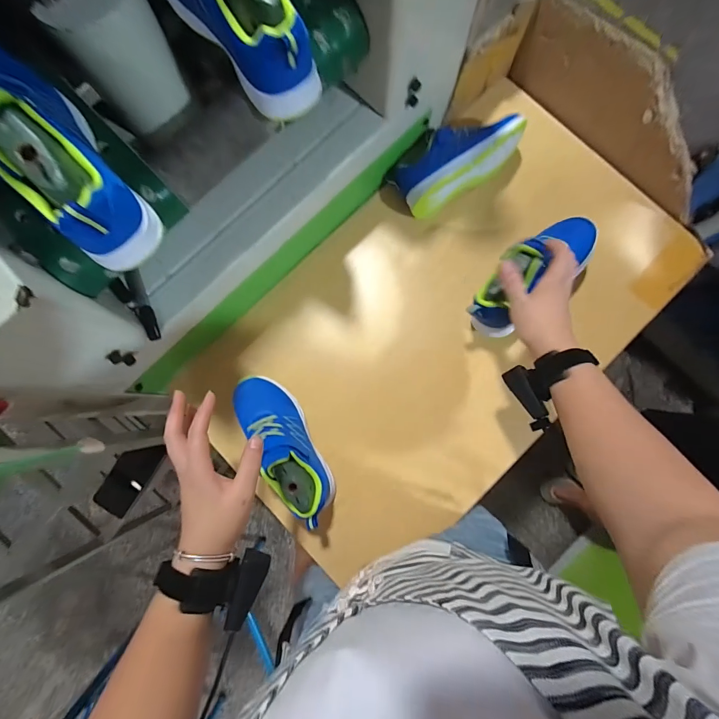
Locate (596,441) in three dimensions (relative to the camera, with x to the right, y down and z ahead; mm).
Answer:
(246, 85, 364)

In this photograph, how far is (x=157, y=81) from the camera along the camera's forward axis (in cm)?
39.0

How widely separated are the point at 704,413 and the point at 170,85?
1.868 meters

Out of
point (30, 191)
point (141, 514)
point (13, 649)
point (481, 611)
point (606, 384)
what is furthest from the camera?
point (13, 649)

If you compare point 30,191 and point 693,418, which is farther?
point 693,418

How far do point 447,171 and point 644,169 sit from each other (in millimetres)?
339

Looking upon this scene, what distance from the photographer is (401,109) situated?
0.477 m

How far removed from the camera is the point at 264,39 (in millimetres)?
290

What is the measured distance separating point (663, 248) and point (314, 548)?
29.16 inches

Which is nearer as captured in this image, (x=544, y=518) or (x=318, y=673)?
(x=318, y=673)

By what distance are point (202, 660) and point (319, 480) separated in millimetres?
218

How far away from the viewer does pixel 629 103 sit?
0.534m

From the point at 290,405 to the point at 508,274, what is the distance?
35.6cm

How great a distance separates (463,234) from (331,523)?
0.514 meters

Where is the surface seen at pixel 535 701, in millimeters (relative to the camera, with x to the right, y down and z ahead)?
(81, 158, 162)

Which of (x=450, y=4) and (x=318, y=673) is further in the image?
(x=450, y=4)

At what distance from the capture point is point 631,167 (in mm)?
589

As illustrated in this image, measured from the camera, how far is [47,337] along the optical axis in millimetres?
327

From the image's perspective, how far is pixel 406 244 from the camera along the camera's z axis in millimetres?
601

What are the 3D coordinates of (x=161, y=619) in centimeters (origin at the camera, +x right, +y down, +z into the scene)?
(-18.0, 23.7, 32.0)

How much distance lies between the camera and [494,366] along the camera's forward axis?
564 mm

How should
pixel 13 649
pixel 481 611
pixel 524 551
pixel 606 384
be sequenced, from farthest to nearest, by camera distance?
1. pixel 13 649
2. pixel 524 551
3. pixel 606 384
4. pixel 481 611

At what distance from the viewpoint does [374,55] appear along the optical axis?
41.0cm
